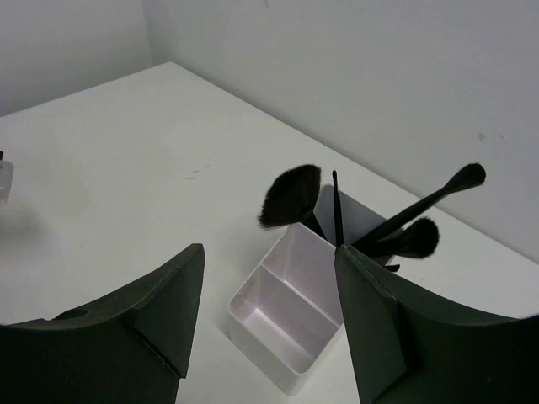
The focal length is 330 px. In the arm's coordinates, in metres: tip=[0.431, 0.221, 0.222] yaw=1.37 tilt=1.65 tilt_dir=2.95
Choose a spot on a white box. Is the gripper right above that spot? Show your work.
White box: at (285, 324)
Spot straight below the gripper: (252, 403)
Error right in the picture ≈ 0.031 m
Error up in the picture ≈ 0.070 m
Picture right, in the arm's axes = (cos(yaw), sin(yaw)) = (cos(1.37), sin(1.37)) = (0.199, 0.980)
Picture up, in the arm's axes = (-sin(yaw), cos(yaw)) = (-0.980, 0.199)
Move = error right * picture right + error up * picture up = 0.031 * (0.199, 0.980) + 0.070 * (-0.980, 0.199) = (-0.062, 0.044) m
Goal = tip + move = (0.431, 0.221) + (-0.062, 0.044) = (0.369, 0.265) m
Length of the move = sqrt((-0.062)^2 + 0.044^2) = 0.076 m
Lined up (within 0.02 m)? 0.076 >= 0.02, so no
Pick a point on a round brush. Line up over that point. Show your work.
Round brush: at (470, 177)
Spot straight below the gripper: (252, 403)
Error right in the picture ≈ 0.160 m
Error up in the picture ≈ 0.107 m
Picture right, in the arm's axes = (cos(yaw), sin(yaw)) = (cos(1.37), sin(1.37)) = (0.199, 0.980)
Picture up, in the arm's axes = (-sin(yaw), cos(yaw)) = (-0.980, 0.199)
Move = error right * picture right + error up * picture up = 0.160 * (0.199, 0.980) + 0.107 * (-0.980, 0.199) = (-0.073, 0.178) m
Goal = tip + move = (0.431, 0.221) + (-0.073, 0.178) = (0.358, 0.399) m
Length of the move = sqrt((-0.073)^2 + 0.178^2) = 0.192 m
Already lined up (within 0.02 m)? 0.192 >= 0.02, so no
